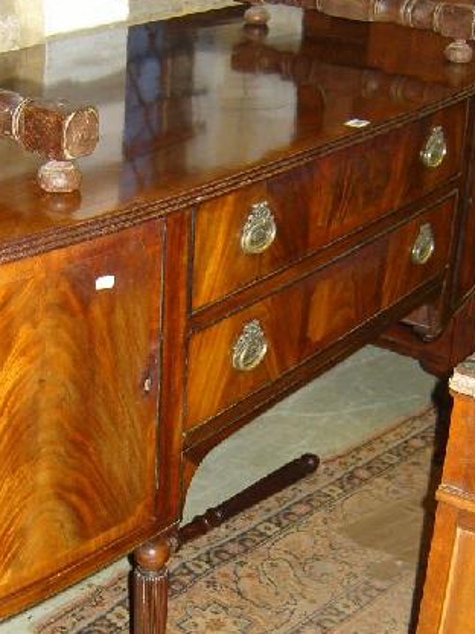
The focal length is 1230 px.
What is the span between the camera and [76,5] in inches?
105

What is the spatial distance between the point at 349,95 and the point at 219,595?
113cm

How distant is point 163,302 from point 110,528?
0.34m

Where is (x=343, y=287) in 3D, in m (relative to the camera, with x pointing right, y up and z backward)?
(0.19, 0.05, -2.20)

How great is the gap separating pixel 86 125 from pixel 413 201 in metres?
0.90

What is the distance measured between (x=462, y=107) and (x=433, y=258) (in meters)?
0.31

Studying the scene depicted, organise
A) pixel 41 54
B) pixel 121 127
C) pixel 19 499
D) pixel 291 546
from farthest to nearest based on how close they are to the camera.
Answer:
pixel 291 546 → pixel 41 54 → pixel 121 127 → pixel 19 499

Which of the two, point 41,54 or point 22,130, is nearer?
point 22,130

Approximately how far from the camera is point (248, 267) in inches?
74.2

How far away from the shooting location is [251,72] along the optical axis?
2.33 meters

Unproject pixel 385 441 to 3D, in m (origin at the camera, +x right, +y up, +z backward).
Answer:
(0.41, -0.34, -3.37)

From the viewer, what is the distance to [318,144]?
1916 mm

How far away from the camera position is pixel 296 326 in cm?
208

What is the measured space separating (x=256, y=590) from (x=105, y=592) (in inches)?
13.2

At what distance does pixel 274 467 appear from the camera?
3200mm

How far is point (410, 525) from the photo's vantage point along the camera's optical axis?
9.82 ft

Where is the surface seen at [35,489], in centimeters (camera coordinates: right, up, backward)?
(-26, -23, -160)

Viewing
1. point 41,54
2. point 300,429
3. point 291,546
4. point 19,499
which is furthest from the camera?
point 300,429

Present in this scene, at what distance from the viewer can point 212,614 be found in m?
2.62

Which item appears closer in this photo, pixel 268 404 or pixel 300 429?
pixel 268 404

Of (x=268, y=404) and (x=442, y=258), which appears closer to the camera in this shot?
(x=268, y=404)

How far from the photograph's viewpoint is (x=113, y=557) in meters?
1.80

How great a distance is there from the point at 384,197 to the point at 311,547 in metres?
1.00
